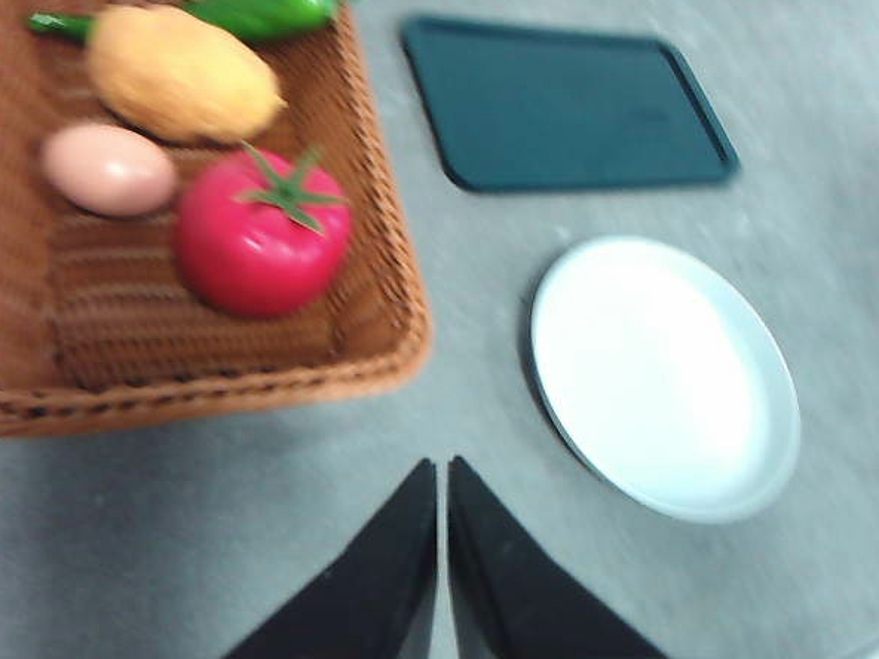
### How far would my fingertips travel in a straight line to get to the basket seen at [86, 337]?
25.8 cm

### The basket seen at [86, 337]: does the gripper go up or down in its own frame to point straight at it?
down

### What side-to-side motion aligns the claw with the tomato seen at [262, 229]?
left by 8.0 cm

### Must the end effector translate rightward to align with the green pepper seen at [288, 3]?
no

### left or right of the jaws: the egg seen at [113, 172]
left

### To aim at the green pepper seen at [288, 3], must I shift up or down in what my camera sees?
up

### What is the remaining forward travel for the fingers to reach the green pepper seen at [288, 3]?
31.2 cm

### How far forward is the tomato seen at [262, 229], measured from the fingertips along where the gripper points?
18.4 cm

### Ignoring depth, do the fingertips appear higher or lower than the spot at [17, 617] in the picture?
higher

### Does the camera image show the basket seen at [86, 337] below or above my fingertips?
above

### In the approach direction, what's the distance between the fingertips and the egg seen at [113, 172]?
22.0 cm

